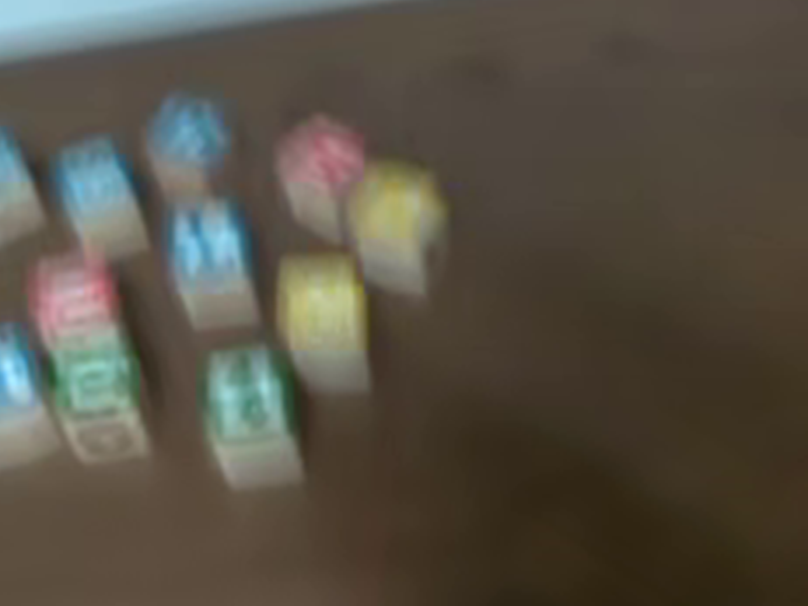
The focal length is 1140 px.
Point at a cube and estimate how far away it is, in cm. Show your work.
Position in the image: (250, 404)
Endpoints: (235, 352), (262, 486)
Size in the image = sqrt((262 - 235)^2 + (486 - 352)^2) = 137 px
Real size ≈ 5.1 cm
Depth = focal length * real size / size in the image = 1140 * 5.1 / 137 = 42.4 cm
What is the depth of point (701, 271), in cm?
47.5
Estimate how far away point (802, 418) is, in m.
0.419
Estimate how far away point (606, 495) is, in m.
0.406
